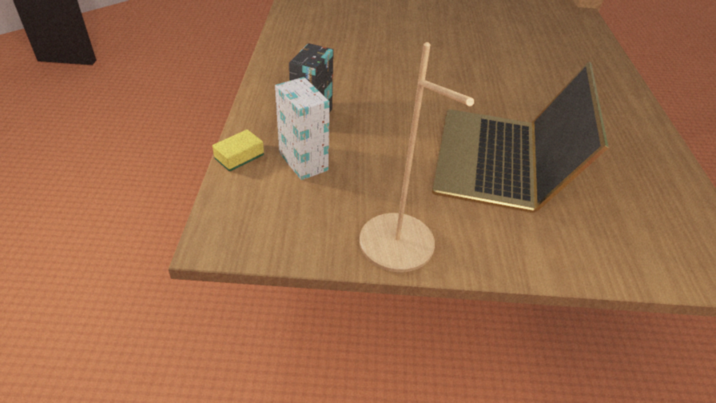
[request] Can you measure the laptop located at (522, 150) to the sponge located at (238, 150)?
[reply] 24.1 inches
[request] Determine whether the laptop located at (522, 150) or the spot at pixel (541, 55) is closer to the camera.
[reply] the laptop located at (522, 150)
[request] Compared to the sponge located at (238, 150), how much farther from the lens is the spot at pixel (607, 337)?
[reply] 21.4 inches
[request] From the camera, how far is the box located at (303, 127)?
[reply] 39.0 inches
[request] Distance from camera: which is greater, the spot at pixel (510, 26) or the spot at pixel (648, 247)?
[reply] the spot at pixel (510, 26)
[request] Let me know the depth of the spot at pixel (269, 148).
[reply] 45.2 inches
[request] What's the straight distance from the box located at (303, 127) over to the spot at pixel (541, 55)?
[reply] 34.3 inches
